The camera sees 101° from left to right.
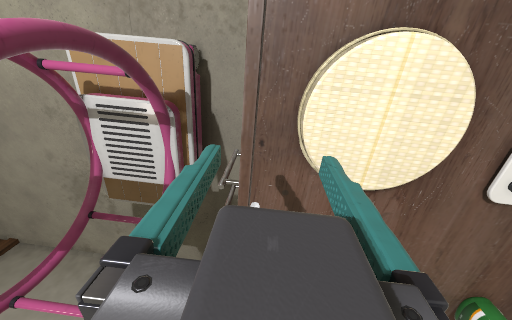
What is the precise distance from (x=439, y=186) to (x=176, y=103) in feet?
2.867

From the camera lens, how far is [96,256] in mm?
1616

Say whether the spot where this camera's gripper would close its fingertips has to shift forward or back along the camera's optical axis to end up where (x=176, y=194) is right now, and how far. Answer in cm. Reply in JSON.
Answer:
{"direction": "back", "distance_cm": 6.5}

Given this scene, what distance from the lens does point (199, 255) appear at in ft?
5.083

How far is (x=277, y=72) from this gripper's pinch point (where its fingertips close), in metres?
0.135

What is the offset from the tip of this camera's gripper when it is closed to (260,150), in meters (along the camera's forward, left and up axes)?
(0.130, 0.005, 0.013)

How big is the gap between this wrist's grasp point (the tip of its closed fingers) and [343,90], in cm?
12.9

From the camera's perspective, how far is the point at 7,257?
1.551m

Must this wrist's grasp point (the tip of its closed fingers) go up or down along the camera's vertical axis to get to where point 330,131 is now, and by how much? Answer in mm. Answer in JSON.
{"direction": "up", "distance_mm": 34}

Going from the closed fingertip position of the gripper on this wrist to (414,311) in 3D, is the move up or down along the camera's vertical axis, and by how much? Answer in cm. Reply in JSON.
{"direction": "down", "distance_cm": 3.8}

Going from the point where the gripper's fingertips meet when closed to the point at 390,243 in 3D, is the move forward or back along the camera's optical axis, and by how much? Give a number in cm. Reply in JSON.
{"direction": "back", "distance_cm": 8.3}

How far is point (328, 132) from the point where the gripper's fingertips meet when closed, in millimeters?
117

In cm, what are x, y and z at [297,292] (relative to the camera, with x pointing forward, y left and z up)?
(3.2, -0.6, -2.0)

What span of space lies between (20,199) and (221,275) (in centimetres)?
218.6

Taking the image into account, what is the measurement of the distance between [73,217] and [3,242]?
684 millimetres

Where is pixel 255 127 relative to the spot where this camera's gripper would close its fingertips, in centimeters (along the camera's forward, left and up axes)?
(13.4, 1.2, 4.6)

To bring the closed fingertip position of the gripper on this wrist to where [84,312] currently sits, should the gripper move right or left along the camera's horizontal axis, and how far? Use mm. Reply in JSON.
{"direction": "left", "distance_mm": 59}

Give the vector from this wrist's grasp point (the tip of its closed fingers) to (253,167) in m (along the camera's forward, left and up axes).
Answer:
(0.143, 0.015, -0.011)

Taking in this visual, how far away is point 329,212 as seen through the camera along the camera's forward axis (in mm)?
333

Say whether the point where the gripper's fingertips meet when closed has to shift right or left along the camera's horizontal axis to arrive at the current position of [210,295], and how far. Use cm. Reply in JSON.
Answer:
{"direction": "left", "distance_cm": 1.8}
